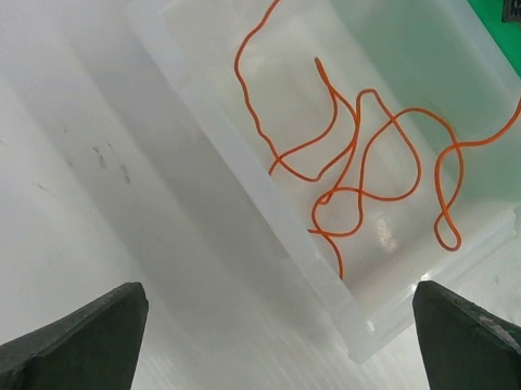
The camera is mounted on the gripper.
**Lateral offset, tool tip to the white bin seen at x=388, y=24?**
Right by 2.1 in.

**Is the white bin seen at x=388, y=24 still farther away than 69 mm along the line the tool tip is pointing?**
Yep.

